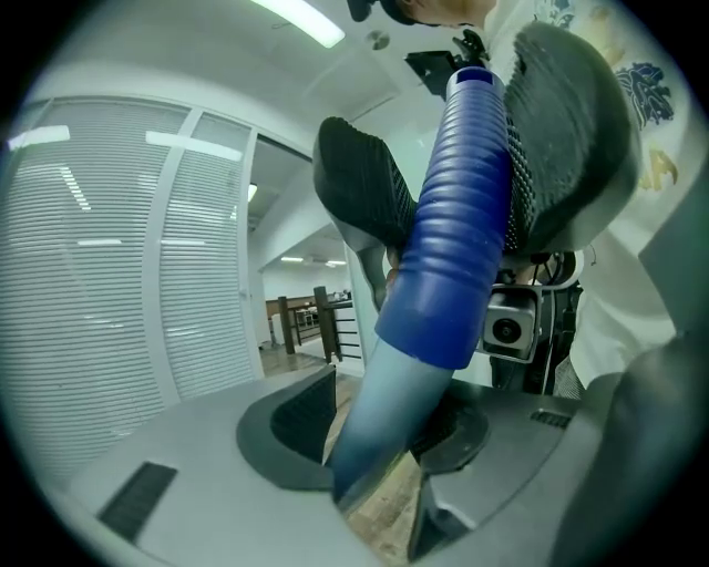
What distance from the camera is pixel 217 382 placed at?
631 mm

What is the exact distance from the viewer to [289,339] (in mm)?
3750

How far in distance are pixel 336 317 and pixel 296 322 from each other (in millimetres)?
1857

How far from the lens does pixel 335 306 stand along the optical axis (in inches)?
106.07

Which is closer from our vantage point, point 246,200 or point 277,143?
point 246,200

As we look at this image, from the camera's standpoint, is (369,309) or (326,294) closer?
(369,309)

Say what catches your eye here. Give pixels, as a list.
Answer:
- ribbed blue grip (454, 223)
- pale shaft (371, 426)

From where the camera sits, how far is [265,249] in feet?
13.814

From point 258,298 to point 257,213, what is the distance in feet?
8.113

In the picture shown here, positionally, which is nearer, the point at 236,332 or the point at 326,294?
the point at 236,332

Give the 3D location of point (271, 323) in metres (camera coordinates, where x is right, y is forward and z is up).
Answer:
(-2.778, 4.865, -1.319)

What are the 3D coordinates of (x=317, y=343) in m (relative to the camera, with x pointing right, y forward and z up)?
(-1.073, 4.042, -1.569)

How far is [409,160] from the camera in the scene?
1237 millimetres

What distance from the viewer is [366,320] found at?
1.607 m

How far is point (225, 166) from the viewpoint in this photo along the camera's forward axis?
30.88 inches

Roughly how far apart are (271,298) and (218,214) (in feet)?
14.790

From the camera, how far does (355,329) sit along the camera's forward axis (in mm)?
2513

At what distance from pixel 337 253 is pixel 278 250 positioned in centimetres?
153.0
